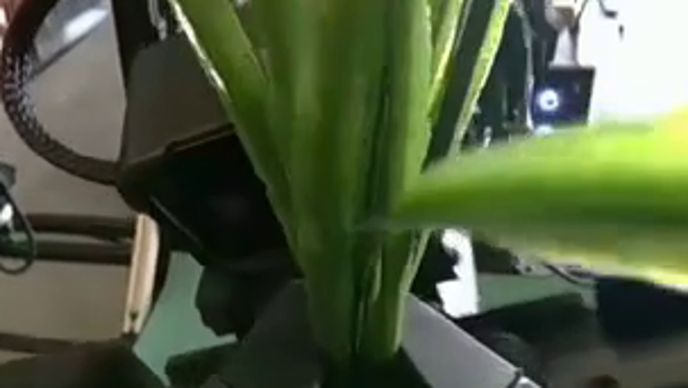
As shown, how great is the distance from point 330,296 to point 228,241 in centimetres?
8.1

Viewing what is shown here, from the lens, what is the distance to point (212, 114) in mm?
142

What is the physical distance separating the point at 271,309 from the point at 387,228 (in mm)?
19

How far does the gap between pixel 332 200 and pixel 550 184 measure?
0.078 ft

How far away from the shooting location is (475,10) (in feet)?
0.290

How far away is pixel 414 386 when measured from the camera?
0.079 metres

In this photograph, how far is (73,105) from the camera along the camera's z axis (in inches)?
121.50

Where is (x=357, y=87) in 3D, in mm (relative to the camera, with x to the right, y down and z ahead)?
(1, -12, 82)

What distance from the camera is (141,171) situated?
143mm

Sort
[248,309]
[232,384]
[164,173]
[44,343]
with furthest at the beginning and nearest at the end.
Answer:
[44,343] → [248,309] → [164,173] → [232,384]

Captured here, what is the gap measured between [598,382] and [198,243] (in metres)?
0.094

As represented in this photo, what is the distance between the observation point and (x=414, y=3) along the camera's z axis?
0.263 ft

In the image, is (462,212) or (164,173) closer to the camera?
(462,212)

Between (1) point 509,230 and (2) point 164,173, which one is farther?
(2) point 164,173

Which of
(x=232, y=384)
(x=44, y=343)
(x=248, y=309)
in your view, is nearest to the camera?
(x=232, y=384)

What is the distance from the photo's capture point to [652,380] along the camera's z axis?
0.164 metres

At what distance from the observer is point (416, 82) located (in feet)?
0.276

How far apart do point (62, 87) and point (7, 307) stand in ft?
4.458

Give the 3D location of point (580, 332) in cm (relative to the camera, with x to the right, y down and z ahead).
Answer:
(5.2, 3.1, 16.7)

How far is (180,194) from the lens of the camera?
15.0cm

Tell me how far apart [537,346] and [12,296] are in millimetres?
2383

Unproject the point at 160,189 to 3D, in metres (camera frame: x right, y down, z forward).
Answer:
(-0.038, -0.001, 0.147)

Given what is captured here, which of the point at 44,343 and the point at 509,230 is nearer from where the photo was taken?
the point at 509,230
